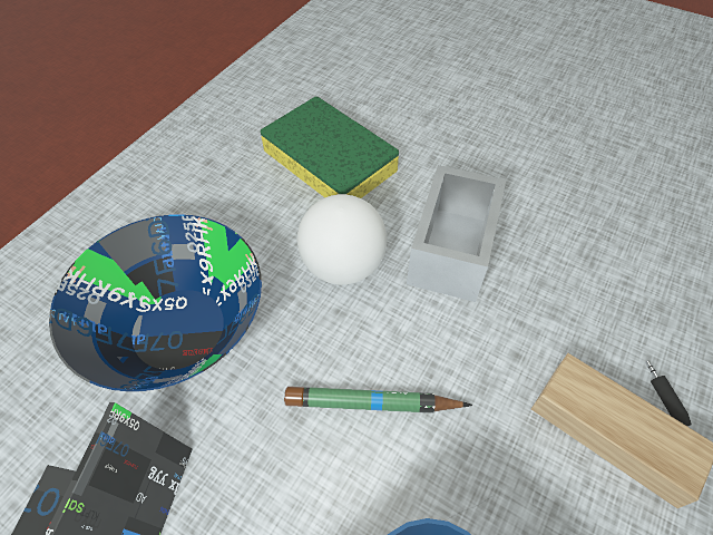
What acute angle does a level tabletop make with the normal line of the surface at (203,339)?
90 deg
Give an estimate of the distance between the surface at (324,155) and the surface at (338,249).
5 in
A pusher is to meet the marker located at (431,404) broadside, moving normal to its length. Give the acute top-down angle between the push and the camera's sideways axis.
87 deg
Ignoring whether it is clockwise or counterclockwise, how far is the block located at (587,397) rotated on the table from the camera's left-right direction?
39 deg
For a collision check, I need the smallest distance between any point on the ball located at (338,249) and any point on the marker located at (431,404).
3 in
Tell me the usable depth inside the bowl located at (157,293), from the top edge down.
2 in
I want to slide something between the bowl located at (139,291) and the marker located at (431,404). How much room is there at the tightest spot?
2 in
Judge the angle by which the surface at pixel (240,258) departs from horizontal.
57 deg
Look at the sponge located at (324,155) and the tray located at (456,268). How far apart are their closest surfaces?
2 in
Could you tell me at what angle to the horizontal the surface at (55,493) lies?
0 deg
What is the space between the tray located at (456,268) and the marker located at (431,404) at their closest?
3 in
